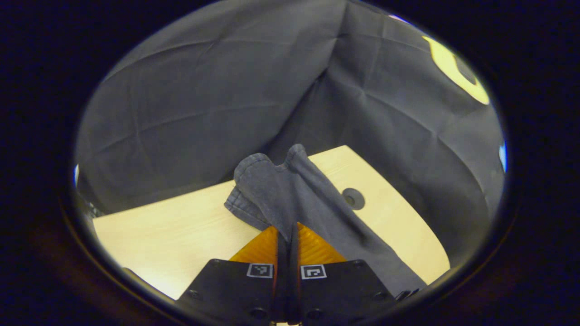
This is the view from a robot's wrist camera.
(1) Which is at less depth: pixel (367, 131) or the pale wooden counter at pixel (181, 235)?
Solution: The nearer one is the pale wooden counter at pixel (181, 235).
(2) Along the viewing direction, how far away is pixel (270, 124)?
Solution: Around 0.844 m.
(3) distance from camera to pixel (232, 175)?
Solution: The camera is 0.946 m from pixel (232, 175).
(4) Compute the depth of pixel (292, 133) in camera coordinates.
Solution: Estimated at 1.027 m.
